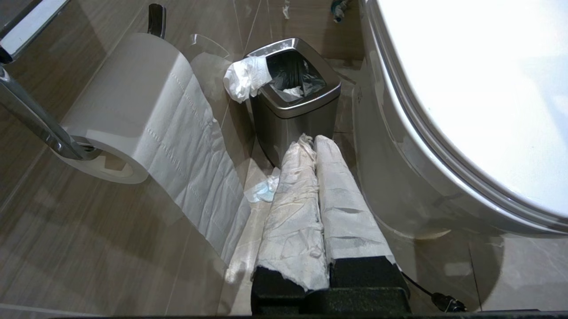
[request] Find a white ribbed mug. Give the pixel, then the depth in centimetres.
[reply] There isn't a white ribbed mug in this view.
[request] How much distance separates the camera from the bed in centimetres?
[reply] I don't see the bed anywhere in the frame.
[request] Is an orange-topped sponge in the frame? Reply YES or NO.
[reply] NO
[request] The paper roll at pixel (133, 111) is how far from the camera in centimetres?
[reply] approx. 18 centimetres
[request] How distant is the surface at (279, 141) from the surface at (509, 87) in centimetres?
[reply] approx. 46 centimetres
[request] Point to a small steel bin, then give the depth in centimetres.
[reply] (293, 102), 63 centimetres
